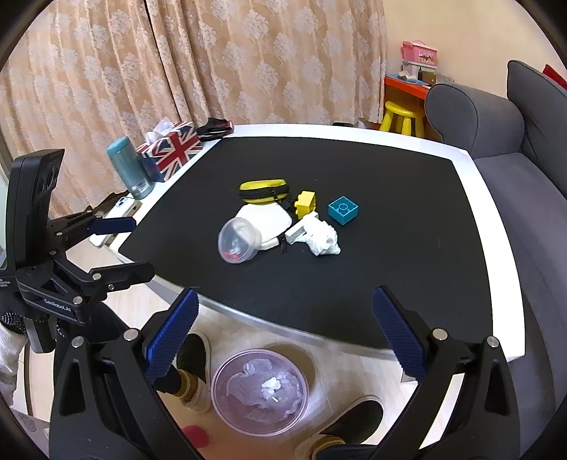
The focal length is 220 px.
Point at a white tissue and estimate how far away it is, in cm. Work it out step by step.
Location: (321, 238)
Opposite edges: (314, 254), (325, 222)
Size in the image = sqrt((325 - 314)^2 + (254 - 222)^2) = 34 px
Real size ≈ 4.4 cm
Depth = focal length * real size / size in the image = 220 * 4.4 / 34 = 28.5 cm
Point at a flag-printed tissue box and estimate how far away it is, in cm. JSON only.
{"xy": [162, 159], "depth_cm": 45.9}
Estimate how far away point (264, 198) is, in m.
0.318
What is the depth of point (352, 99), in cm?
116.4
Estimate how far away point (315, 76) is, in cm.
102.4
